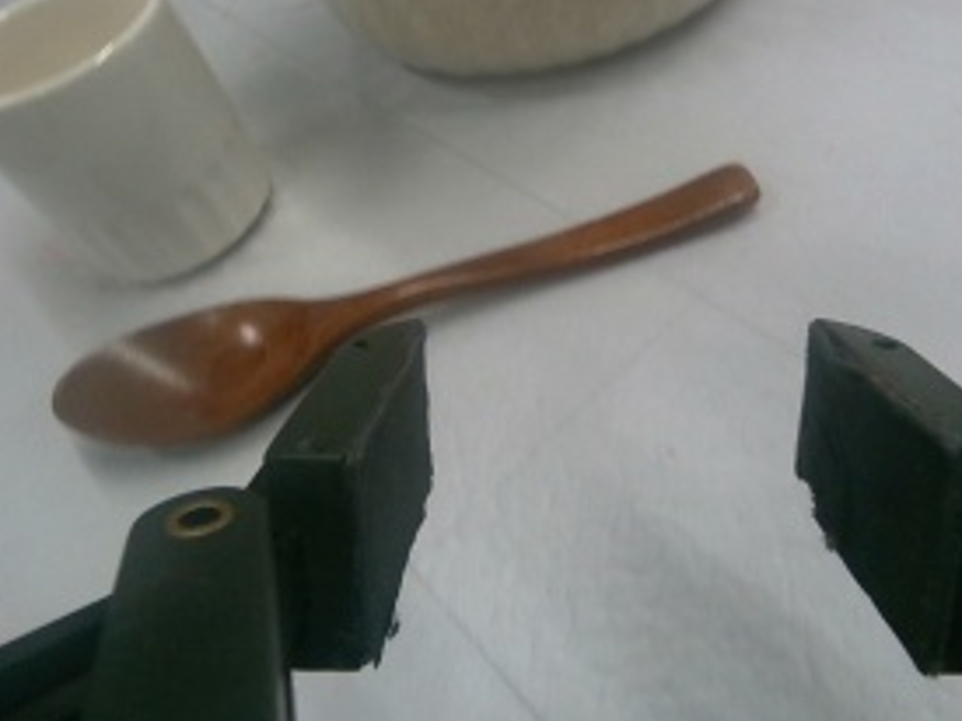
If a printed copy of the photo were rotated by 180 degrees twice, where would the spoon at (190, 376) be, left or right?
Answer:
Left
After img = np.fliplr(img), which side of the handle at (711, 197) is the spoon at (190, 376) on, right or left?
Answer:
Right
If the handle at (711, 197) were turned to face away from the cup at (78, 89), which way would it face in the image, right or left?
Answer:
Right
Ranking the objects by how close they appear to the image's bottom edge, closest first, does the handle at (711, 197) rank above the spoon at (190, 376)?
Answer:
No
